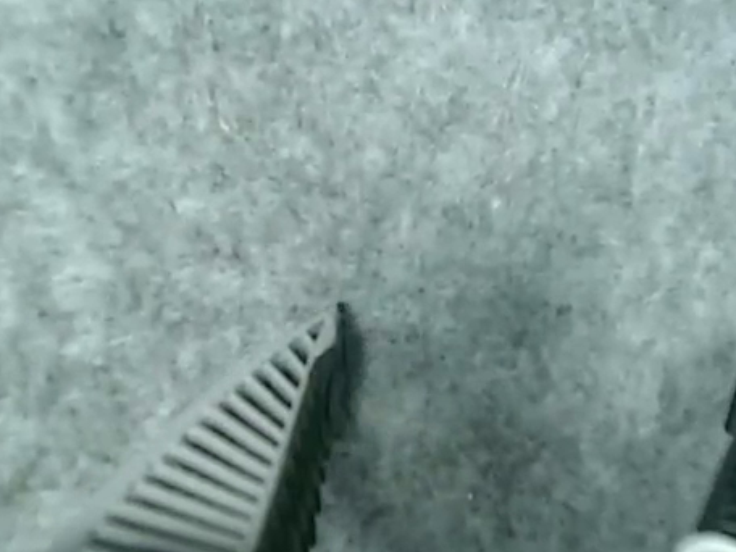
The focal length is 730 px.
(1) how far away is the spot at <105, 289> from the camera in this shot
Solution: Looking through the camera, the spot at <105, 289> is about 128 millimetres away.
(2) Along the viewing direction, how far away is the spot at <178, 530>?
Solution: The spot at <178, 530> is at a depth of 103 millimetres.
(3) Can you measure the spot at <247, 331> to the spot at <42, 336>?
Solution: In the real scene, the spot at <247, 331> and the spot at <42, 336> are separated by 34 millimetres, point to point.
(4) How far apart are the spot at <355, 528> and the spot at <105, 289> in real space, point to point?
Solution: distance from the spot at <355, 528> to the spot at <105, 289> is roughly 61 millimetres
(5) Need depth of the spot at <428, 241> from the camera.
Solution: The camera depth at the spot at <428, 241> is 128 millimetres.
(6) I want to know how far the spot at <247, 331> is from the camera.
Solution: Measured from the camera, the spot at <247, 331> is 130 millimetres away.
